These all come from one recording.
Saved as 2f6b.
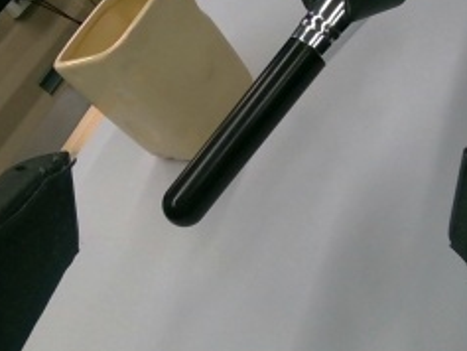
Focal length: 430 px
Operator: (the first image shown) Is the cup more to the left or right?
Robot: Left.
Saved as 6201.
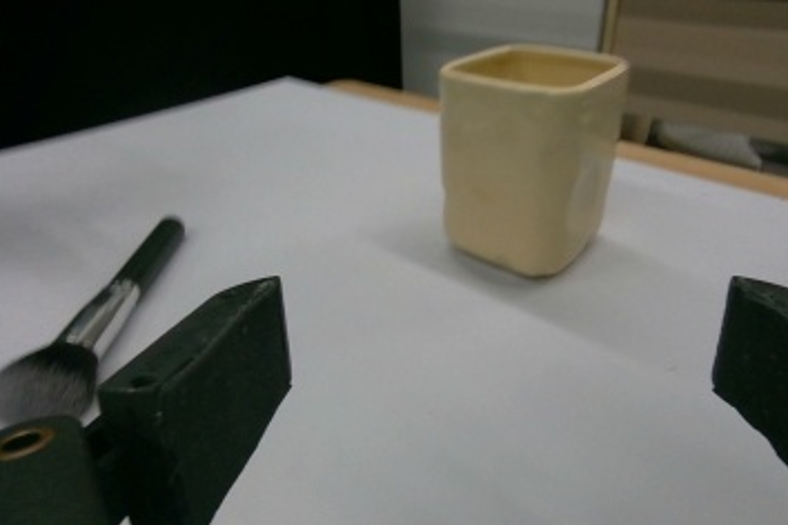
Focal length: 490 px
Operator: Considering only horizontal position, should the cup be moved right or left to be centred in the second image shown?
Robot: Left.
